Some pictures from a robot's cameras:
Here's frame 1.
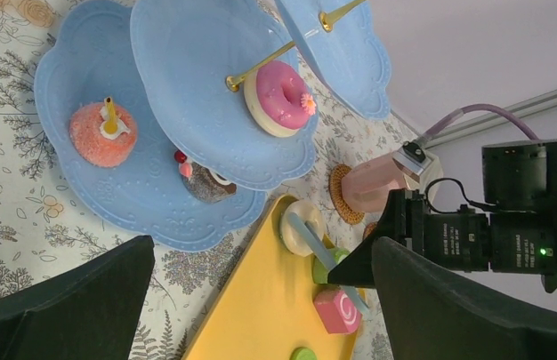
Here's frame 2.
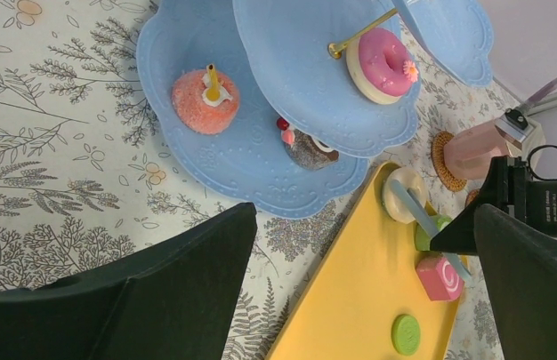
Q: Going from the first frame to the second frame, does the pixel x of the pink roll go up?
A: yes
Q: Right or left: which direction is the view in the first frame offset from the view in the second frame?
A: right
